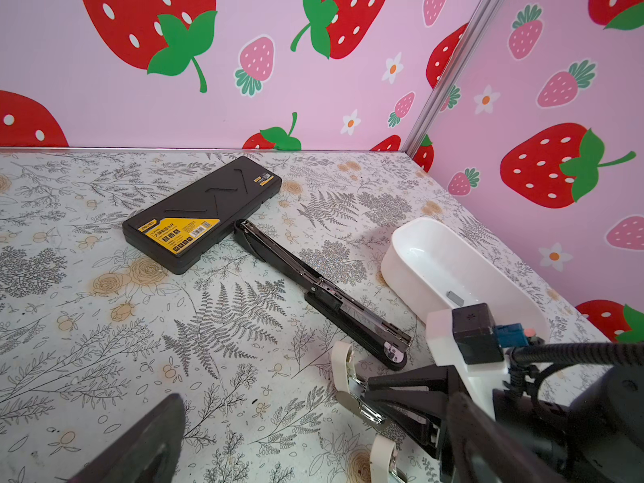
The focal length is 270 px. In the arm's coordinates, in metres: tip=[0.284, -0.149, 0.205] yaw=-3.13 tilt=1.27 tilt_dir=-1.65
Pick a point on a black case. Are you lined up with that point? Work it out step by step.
Black case: pixel (229, 193)
Going straight down, the gripper lands: below the image
Error right in the image ≈ -0.093 m
Error up in the image ≈ 0.330 m
Image right, in the arm's axes = (cos(yaw), sin(yaw)) = (cos(-3.13), sin(-3.13)) = (-1.000, -0.012)
Image up, in the arm's axes = (-sin(yaw), cos(yaw)) = (0.012, -1.000)
Move = error right × image right + error up × image up = -0.093 × (-1.000, -0.012) + 0.330 × (0.012, -1.000) = (0.097, -0.329) m
New position = tip + move = (0.284, -0.149) + (0.097, -0.329) = (0.381, -0.478) m
Length of the move = √(0.097² + (-0.329)²) = 0.343 m
Lined up (within 0.02 m)? 0.343 ≥ 0.02, so no
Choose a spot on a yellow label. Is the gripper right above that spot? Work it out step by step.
Yellow label: pixel (175, 234)
Going straight down, the gripper lands: below the image
Error right in the image ≈ -0.136 m
Error up in the image ≈ 0.230 m
Image right, in the arm's axes = (cos(yaw), sin(yaw)) = (cos(-3.13), sin(-3.13)) = (-1.000, -0.012)
Image up, in the arm's axes = (-sin(yaw), cos(yaw)) = (0.012, -1.000)
Move = error right × image right + error up × image up = -0.136 × (-1.000, -0.012) + 0.230 × (0.012, -1.000) = (0.139, -0.228) m
New position = tip + move = (0.284, -0.149) + (0.139, -0.228) = (0.423, -0.377) m
Length of the move = √(0.139² + (-0.228)²) = 0.267 m
Lined up (within 0.02 m)? 0.267 ≥ 0.02, so no
